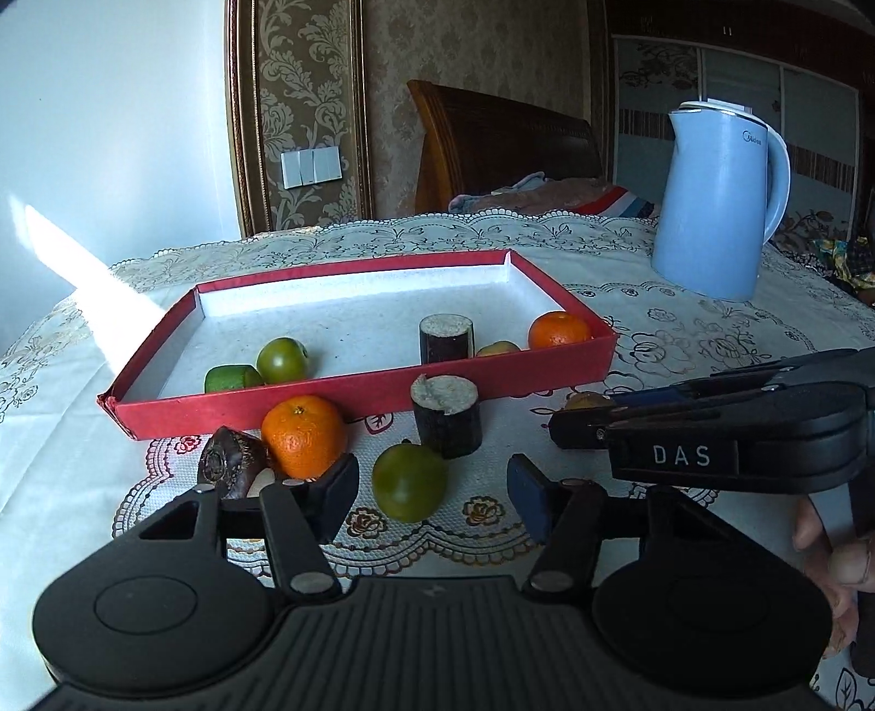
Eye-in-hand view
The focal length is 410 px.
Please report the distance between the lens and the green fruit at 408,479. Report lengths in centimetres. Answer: I'd say 16.1 centimetres.
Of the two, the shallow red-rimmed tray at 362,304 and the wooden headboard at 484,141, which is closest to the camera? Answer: That's the shallow red-rimmed tray.
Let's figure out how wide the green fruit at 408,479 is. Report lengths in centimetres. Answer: About 3.2 centimetres.
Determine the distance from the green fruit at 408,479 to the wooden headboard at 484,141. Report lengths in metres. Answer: It comes to 1.455 metres.
